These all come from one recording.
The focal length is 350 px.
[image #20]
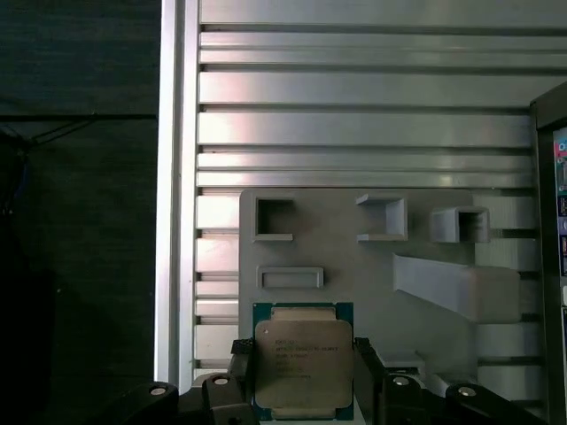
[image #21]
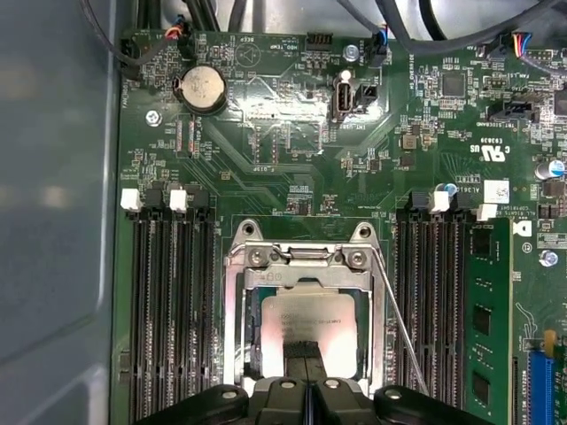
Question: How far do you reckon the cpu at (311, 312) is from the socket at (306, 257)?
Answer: Around 2.5cm.

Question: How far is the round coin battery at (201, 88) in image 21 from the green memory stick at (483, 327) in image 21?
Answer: Approximately 16.5cm.

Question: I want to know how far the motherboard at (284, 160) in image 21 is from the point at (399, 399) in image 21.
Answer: ~11.0cm

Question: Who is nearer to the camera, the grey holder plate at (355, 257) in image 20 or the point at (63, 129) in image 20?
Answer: It looks like the grey holder plate at (355, 257) in image 20 is nearer.

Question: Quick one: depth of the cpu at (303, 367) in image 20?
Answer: Close to 15.1cm.

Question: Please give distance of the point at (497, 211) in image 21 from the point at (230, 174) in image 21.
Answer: Around 13.2cm, point to point.

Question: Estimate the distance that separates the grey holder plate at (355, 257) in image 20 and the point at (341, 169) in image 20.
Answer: Approximately 8.4cm.

